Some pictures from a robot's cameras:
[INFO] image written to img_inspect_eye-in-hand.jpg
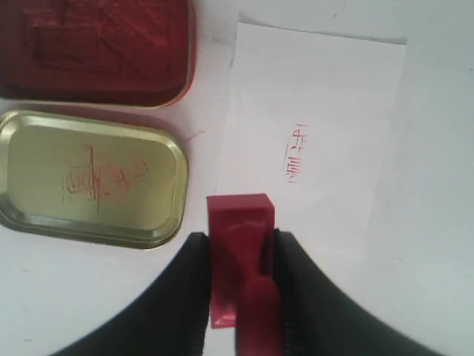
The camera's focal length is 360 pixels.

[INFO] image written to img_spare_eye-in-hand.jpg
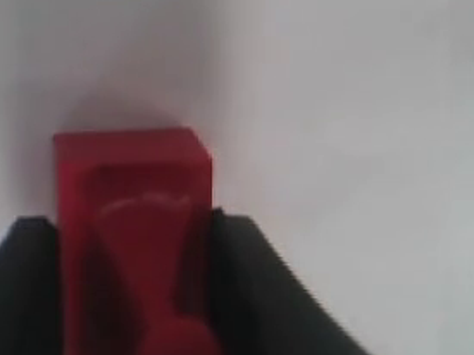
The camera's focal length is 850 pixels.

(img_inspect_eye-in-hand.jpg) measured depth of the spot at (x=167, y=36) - 8.8 inches.
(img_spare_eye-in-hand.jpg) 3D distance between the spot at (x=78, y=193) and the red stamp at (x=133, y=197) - 0.3 inches.
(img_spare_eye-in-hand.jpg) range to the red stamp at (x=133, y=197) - 4.4 inches.
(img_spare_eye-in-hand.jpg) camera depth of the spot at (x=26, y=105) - 4.7 inches.
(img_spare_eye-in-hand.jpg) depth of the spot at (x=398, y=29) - 5.2 inches.
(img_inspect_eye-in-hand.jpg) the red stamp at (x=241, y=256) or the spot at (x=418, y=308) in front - The red stamp at (x=241, y=256).
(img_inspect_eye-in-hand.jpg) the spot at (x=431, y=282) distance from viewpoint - 9.9 inches.
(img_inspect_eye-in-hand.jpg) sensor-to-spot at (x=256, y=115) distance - 9.4 inches.
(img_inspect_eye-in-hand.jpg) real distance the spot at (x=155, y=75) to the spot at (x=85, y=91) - 1.8 inches.
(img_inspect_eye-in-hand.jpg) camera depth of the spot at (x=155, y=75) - 8.9 inches.
